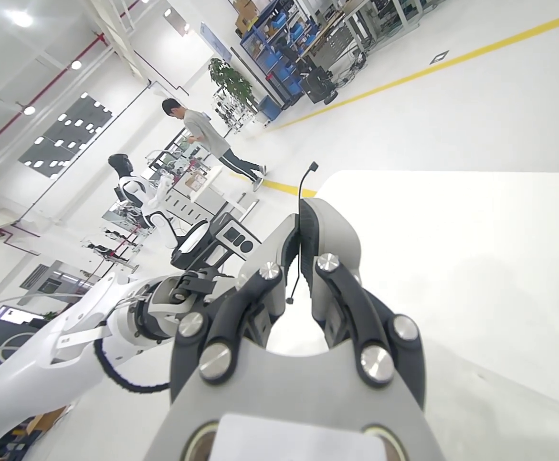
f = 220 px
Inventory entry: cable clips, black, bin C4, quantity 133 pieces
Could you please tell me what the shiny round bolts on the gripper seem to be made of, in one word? Metal
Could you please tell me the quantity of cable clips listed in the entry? 133 pieces
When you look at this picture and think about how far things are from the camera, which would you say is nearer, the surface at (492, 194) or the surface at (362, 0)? It looks like the surface at (492, 194) is nearer.
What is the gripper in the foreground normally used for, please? It is normally used for grasping and holding objects.
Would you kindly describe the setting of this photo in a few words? A bright indoor robotics workshop
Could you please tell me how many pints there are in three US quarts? There are six US pints in three US quarts.
